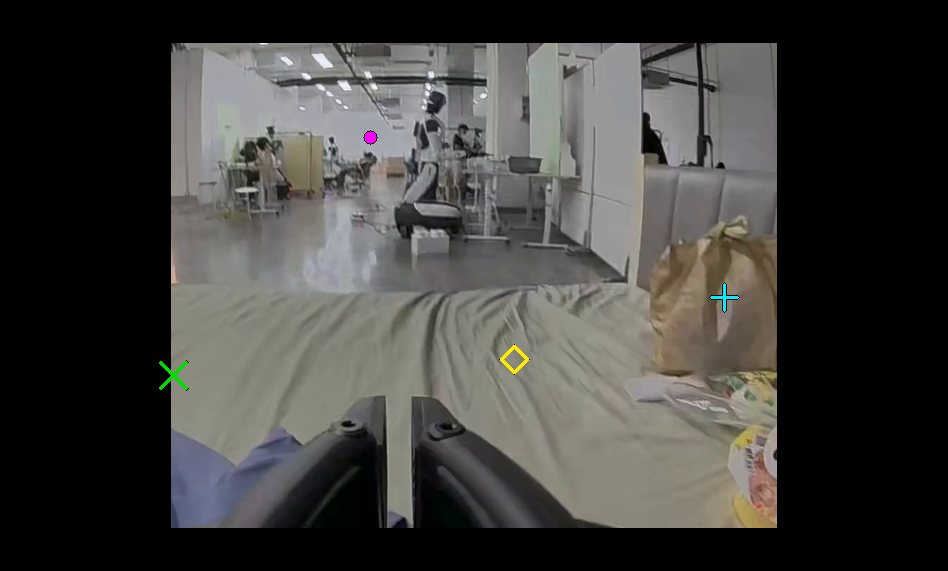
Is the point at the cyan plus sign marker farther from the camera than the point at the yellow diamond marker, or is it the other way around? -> point at the yellow diamond marker
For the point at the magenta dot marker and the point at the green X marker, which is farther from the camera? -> point at the magenta dot marker
